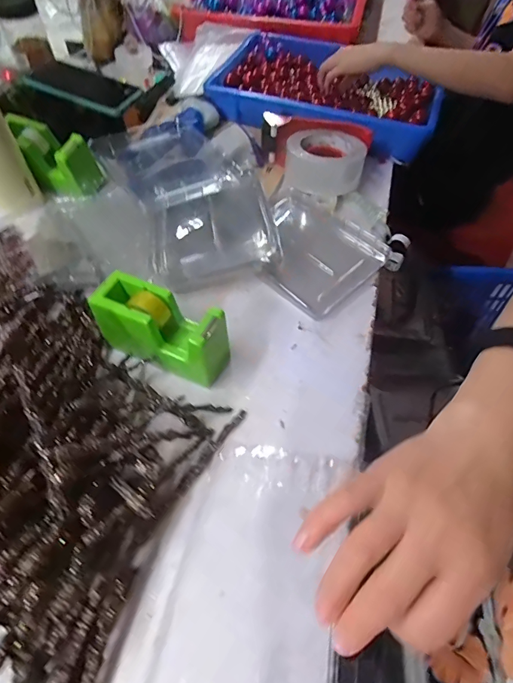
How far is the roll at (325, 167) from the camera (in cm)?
61.1
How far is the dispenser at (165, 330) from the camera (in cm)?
42.6
